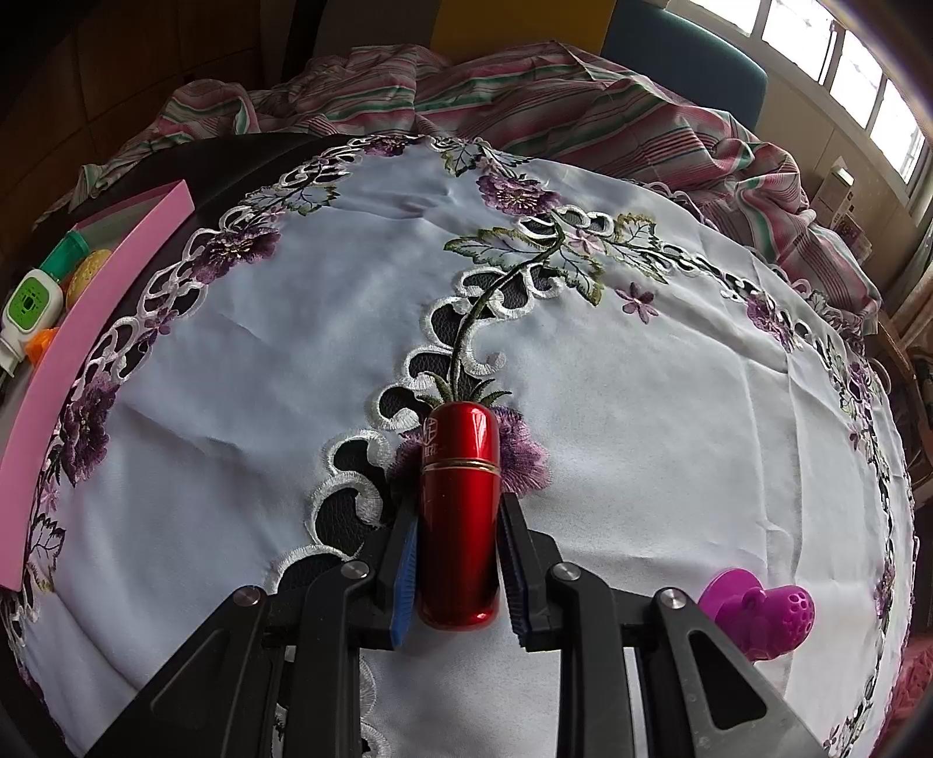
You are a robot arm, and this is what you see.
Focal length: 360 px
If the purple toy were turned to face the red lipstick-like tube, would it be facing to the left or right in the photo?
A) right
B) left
B

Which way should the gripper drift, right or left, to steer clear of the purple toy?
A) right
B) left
B

